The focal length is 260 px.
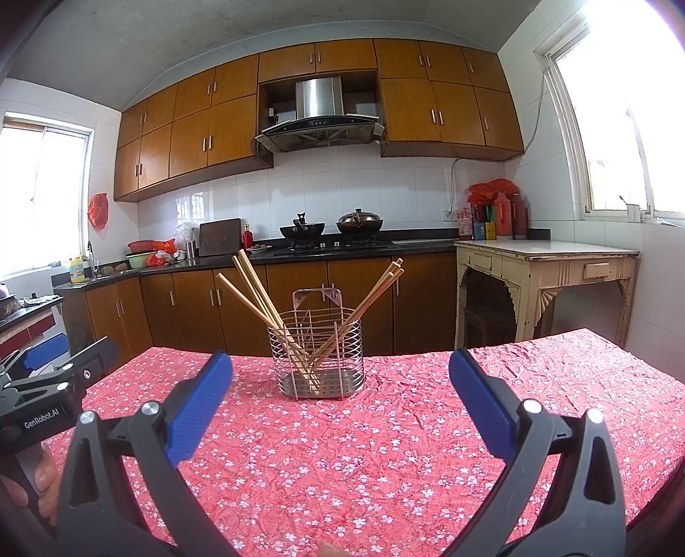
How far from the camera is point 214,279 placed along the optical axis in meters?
1.53

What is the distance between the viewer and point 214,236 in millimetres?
1982

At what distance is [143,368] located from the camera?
443 mm

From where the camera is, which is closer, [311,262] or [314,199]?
[311,262]

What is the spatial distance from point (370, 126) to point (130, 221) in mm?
2387

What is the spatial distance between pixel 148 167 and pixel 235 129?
0.88m

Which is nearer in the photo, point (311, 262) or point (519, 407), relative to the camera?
point (519, 407)

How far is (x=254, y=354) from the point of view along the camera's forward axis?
161.8 cm

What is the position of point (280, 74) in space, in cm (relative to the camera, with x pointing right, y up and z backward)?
(-44.8, 148.6, -144.7)

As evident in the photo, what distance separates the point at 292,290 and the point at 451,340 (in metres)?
1.03

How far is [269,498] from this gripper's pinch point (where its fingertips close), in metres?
0.21

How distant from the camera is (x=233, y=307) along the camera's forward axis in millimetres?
1559

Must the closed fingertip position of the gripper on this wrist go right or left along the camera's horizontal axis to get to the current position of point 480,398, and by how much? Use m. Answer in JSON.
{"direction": "right", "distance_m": 0.049}

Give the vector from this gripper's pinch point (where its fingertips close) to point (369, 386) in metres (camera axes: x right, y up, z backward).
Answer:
(0.045, -0.143, -0.286)

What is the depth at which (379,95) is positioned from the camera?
1516 millimetres

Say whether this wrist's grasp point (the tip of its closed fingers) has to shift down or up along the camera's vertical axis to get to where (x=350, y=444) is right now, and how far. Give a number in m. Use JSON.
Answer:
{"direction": "down", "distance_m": 0.170}

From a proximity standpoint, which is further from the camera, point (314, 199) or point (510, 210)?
point (314, 199)

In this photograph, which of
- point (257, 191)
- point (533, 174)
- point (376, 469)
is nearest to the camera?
point (376, 469)

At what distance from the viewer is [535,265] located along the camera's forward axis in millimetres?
658

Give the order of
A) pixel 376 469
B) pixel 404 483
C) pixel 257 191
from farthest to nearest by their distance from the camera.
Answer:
pixel 257 191
pixel 376 469
pixel 404 483

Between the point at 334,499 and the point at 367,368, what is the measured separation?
0.950 feet

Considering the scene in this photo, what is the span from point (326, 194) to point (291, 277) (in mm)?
794

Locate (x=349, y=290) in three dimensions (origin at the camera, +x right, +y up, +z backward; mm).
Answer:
(44, -64, -1503)

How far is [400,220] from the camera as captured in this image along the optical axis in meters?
1.95

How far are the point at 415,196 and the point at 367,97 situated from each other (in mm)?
932

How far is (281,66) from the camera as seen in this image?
143.1 cm

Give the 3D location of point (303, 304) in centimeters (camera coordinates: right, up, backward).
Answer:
(-22.3, -14.8, -152.9)
